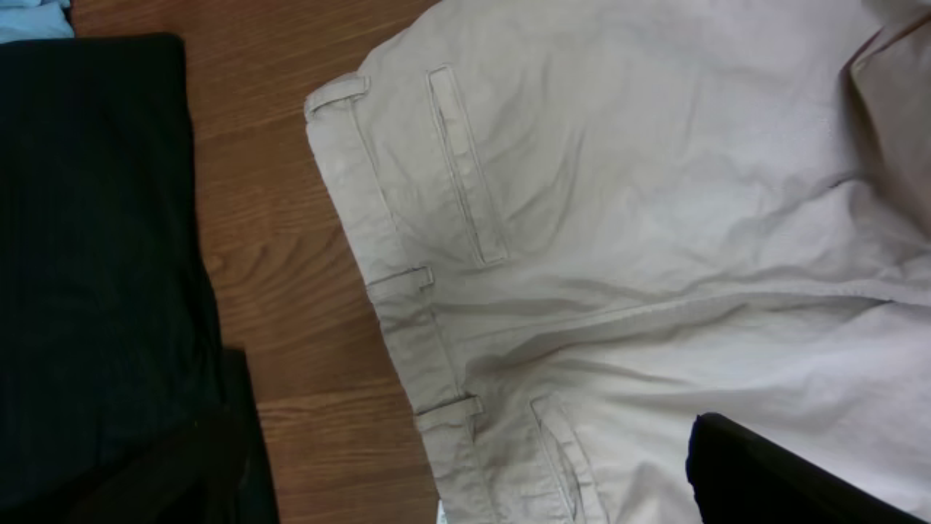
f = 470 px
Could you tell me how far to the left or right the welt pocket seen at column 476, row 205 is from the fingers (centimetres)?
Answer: right by 0.7
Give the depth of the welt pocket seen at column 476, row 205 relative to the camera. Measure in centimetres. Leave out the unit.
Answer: 34.9
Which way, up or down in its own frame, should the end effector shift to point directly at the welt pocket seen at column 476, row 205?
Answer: down
